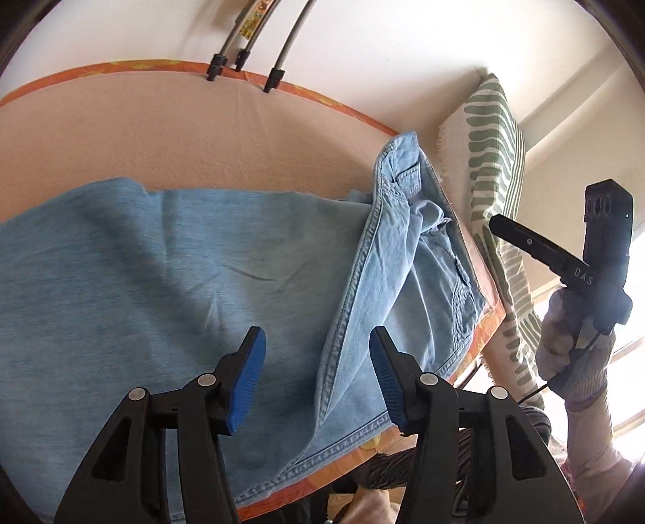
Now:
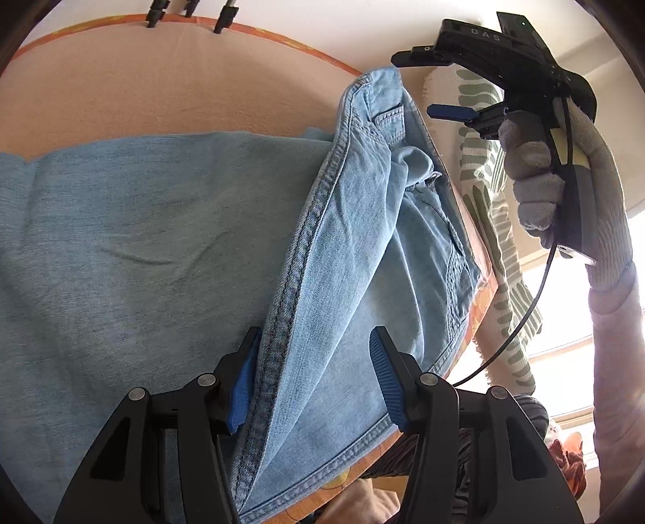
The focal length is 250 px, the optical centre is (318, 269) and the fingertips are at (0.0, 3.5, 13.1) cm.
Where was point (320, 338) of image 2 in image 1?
[366, 330]
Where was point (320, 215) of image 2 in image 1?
[367, 254]
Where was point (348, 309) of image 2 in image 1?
[382, 314]
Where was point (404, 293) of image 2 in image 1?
[419, 311]
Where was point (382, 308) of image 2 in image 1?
[404, 319]
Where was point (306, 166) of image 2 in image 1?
[355, 222]
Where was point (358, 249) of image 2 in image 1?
[388, 276]
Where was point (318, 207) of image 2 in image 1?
[365, 249]
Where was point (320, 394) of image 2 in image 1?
[364, 374]
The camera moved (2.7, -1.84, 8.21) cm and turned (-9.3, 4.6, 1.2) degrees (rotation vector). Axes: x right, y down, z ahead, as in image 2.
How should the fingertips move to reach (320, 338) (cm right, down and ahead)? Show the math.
Match in image 1: (366, 330)
Lens distortion: small
Corrected for the turn = (366, 330) rotated by (9.3, -4.6, -1.2) degrees = (345, 287)
Parallax in y = 287 - 338 = -51 px
Pixels from centre = 287 - 269 = 18 px
Depth = (focal length · move down - pixels from centre · move ahead) / parallax = (250 · (-1.84) - 18 · 8.21) / (-51) = (-460 - 147.78) / (-51) = -607.78 / (-51) = 11.9 cm
Right of the camera = (x - centre x) · depth / focal length = (320 - 318) · 11.9 / 250 = 0.1 cm
Down from the camera = (y - centre y) · depth / focal length = (338 - 269) · 11.9 / 250 = 3.3 cm
Offset = (right, down, depth) - fingertips = (0.1, 3.3, 11.9) - (0.0, 3.5, 13.1) = (0.1, -0.2, -1.2) cm
Would the fingertips close on that exact spot? yes
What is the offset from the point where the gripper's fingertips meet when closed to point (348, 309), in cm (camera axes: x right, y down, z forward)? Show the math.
Match in image 1: (382, 314)
Lens distortion: small
Corrected for the turn = (382, 314) rotated by (9.3, -4.6, -1.2) degrees = (361, 271)
Parallax in y = 271 - 309 = -38 px
Pixels from centre = 271 - 269 = 2 px
Depth = (focal length · move down - pixels from centre · move ahead) / parallax = (250 · (-1.84) - 2 · 8.21) / (-38) = (-460 - 16.42) / (-38) = -476.42 / (-38) = 12.5 cm
Right of the camera = (x - centre x) · depth / focal length = (348 - 318) · 12.5 / 250 = 1.5 cm
Down from the camera = (y - centre y) · depth / focal length = (309 - 269) · 12.5 / 250 = 2.0 cm
Offset = (right, down, depth) - fingertips = (1.5, 2.0, 12.5) - (0.0, 3.5, 13.1) = (1.5, -1.5, -0.6) cm
Would the fingertips close on that exact spot? maybe
